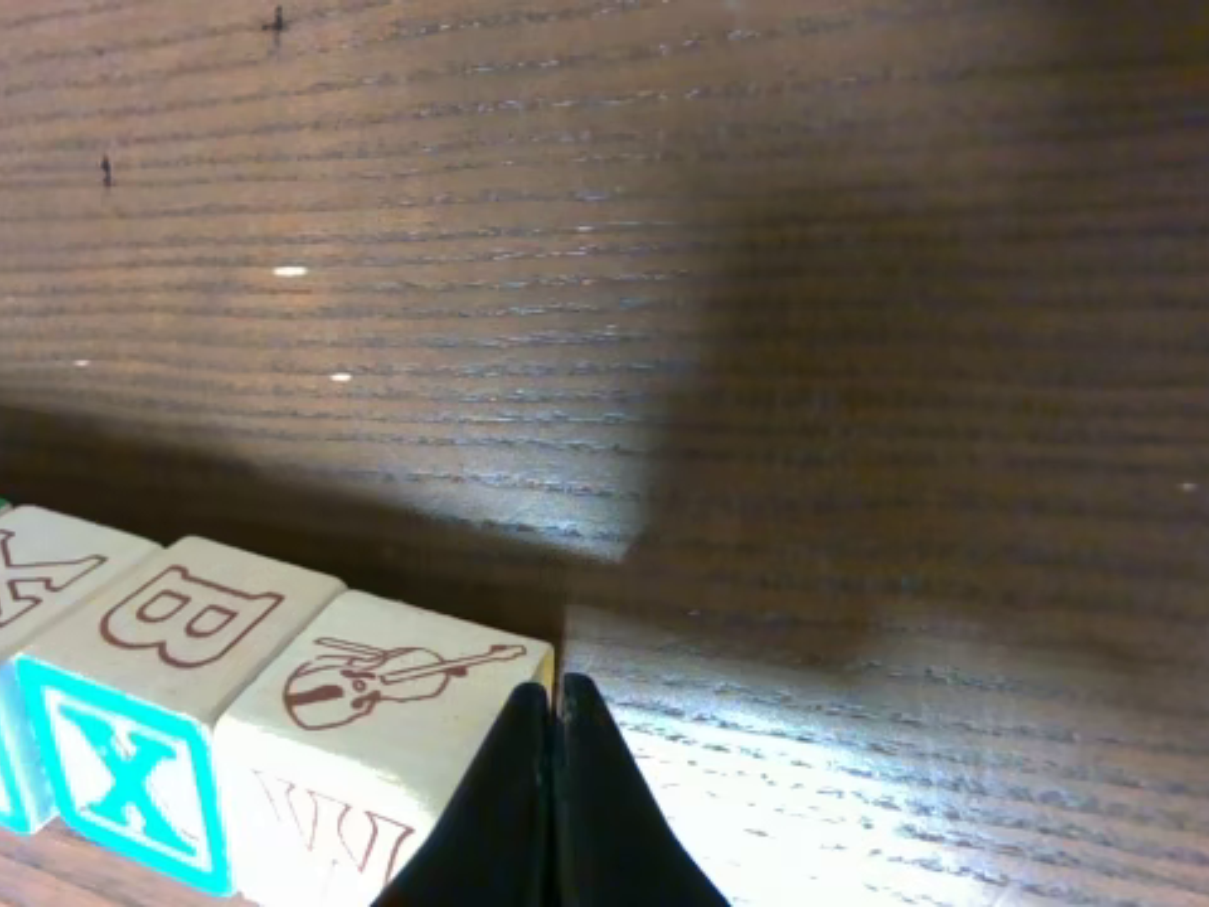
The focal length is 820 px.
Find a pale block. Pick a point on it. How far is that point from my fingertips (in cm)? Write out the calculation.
Where the fingertips would meet: pixel (529, 750), depth ≈ 9.5 cm
Pale block: pixel (139, 668), depth ≈ 9.8 cm
Forward = object depth - fingertip depth = 9.8 - 9.5 = 0.3 cm
Right of the fingertips ≈ -4.7 cm
Down from the fingertips ≈ -0.9 cm
Total distance = √(forward² + right² + down²) = √(0.3² + (-4.7)² + (-0.9)²) = 4.8 cm
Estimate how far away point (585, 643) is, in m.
0.114
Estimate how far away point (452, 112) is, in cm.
11.1
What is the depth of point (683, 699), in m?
0.111
